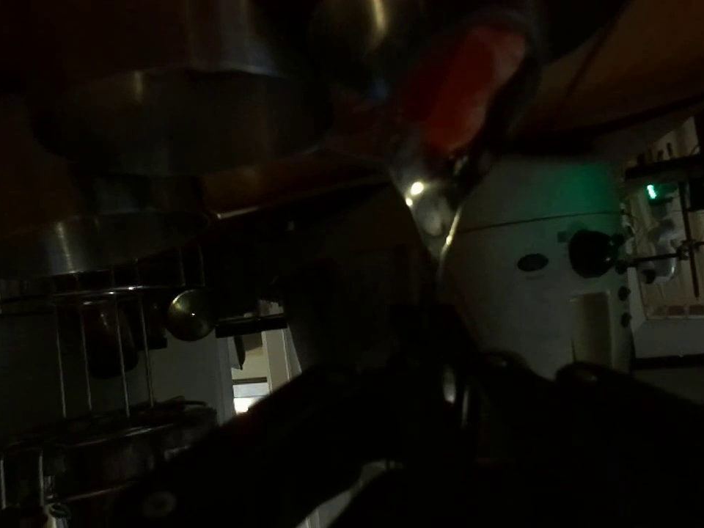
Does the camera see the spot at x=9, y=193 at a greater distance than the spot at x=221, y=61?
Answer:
Yes
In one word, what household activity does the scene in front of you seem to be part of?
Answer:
Cooking
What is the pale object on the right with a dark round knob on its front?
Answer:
A white kitchen appliance
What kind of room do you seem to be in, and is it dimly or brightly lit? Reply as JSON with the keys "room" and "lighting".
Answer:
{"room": "kitchen", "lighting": "dim"}
